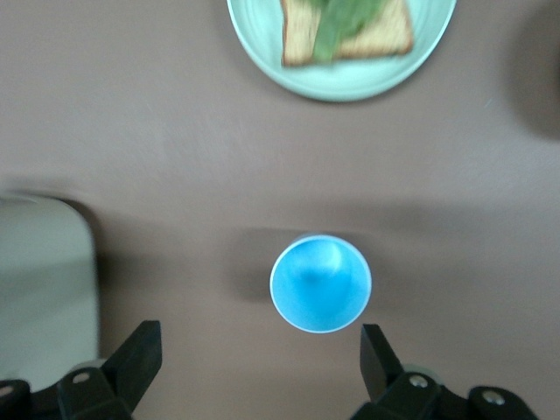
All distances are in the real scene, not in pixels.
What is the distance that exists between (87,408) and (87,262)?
27.4cm

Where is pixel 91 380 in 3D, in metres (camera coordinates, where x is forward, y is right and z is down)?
(0.104, -0.059, 0.052)

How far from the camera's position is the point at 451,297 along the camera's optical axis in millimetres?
341

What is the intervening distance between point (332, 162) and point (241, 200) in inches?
3.82

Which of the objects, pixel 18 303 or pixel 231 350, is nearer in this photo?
pixel 18 303

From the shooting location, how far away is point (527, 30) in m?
0.31

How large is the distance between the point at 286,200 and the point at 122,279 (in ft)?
0.62

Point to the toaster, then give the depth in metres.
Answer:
(44, 289), 0.268 metres

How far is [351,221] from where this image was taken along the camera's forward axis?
336 mm

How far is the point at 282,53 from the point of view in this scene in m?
0.30

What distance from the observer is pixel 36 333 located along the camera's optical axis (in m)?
0.26

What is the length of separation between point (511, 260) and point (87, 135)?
1.447 feet

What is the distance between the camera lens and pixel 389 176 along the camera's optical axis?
0.33m

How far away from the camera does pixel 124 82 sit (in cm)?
32.9

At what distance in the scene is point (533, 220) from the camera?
0.33 meters

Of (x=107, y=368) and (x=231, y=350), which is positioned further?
(x=231, y=350)

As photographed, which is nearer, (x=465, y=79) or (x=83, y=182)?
(x=465, y=79)

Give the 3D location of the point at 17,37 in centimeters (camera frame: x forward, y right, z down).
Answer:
(32.7, -25.7, -17.1)
